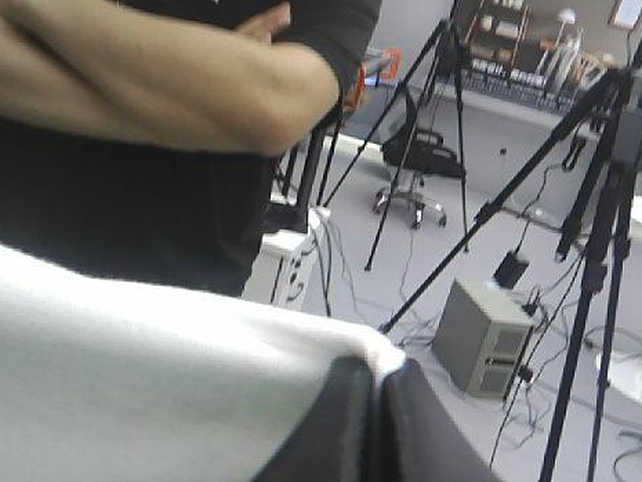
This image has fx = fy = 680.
Q1. Report the depth value at the point at 402,340.
A1. About 8.3 ft.

Q2. Would the point at 477,405 be farther from the viewpoint than the point at 434,163?
A2. No

Q3. The point at 521,403 is how far from the point at 434,163?
A3. Roughly 6.5 ft.

